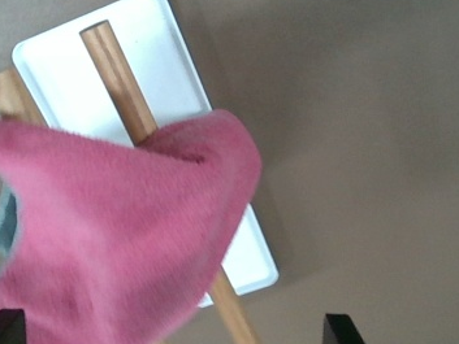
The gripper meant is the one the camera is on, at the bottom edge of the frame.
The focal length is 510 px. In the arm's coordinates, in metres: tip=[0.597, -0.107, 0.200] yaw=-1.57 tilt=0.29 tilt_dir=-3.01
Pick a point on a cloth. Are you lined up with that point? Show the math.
Cloth: pixel (126, 230)
Where the gripper would land: (177, 264)
Error right in the picture ≈ -0.019 m
Error up in the picture ≈ 0.018 m
Picture right, in the arm's axes = (cos(yaw), sin(yaw)) = (cos(-1.57), sin(-1.57)) = (0.001, -1.000)
Picture up, in the arm's axes = (-sin(yaw), cos(yaw)) = (1.000, 0.001)
Move = error right × picture right + error up × picture up = -0.019 × (0.001, -1.000) + 0.018 × (1.000, 0.001) = (0.018, 0.019) m
Goal = tip + move = (0.597, -0.107) + (0.018, 0.019) = (0.615, -0.088) m
Distance to move = √(0.018² + 0.019²) = 0.026 m
Lined up (within 0.02 m)? 0.026 ≥ 0.02, so no
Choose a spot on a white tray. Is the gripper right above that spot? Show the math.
White tray: pixel (53, 62)
Where the gripper would land: (177, 264)
Error right in the picture ≈ -0.081 m
Error up in the picture ≈ 0.054 m
Picture right, in the arm's axes = (cos(yaw), sin(yaw)) = (cos(-1.57), sin(-1.57)) = (0.001, -1.000)
Picture up, in the arm's axes = (-sin(yaw), cos(yaw)) = (1.000, 0.001)
Move = error right × picture right + error up × picture up = -0.081 × (0.001, -1.000) + 0.054 × (1.000, 0.001) = (0.054, 0.081) m
Goal = tip + move = (0.597, -0.107) + (0.054, 0.081) = (0.651, -0.026) m
Distance to move = √(0.054² + 0.081²) = 0.097 m
Lined up (within 0.02 m)? 0.097 ≥ 0.02, so no
